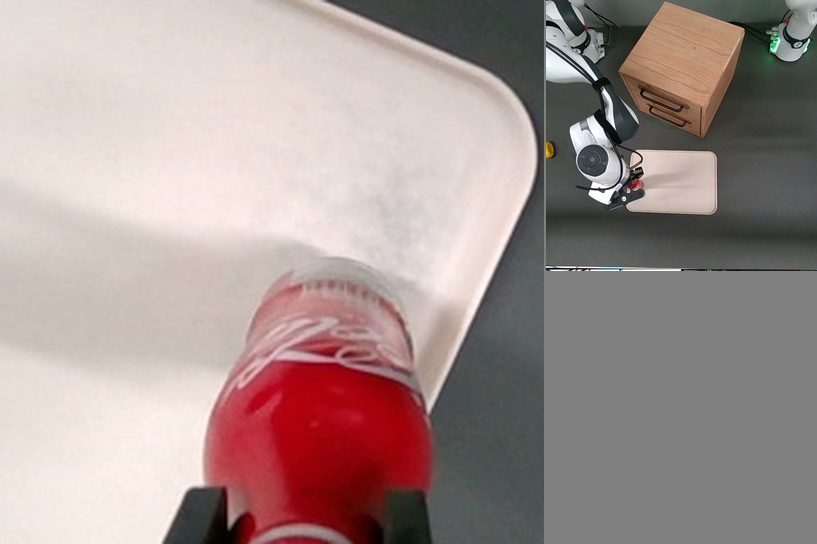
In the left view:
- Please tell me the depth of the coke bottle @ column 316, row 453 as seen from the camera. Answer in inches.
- 6.6 inches
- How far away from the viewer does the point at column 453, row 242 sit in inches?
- 12.9 inches
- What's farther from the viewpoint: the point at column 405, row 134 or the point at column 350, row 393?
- The point at column 405, row 134
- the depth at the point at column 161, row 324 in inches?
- 13.5 inches
